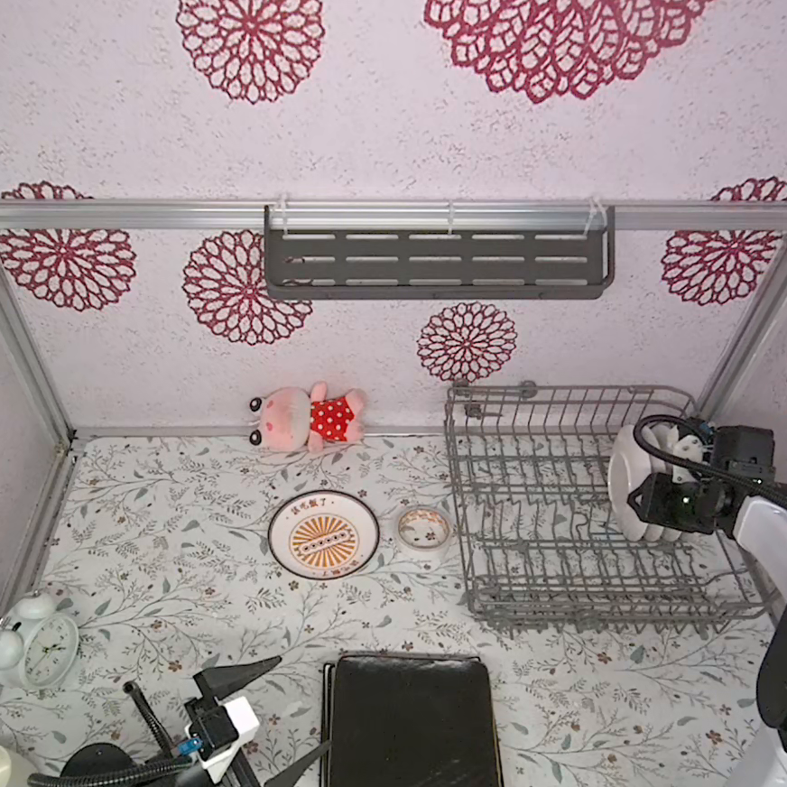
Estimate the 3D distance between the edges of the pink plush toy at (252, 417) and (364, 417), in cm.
19.7
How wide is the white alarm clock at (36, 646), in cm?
11.0
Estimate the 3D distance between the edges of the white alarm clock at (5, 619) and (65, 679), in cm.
12.1
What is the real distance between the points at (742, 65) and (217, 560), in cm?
96.5
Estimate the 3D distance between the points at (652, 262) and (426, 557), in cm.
57.0
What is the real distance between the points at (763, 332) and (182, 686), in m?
1.051
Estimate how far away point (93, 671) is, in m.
0.941
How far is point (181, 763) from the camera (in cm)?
60.0
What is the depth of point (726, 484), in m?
0.734
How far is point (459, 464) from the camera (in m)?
1.177
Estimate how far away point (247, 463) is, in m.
1.189
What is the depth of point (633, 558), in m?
1.057
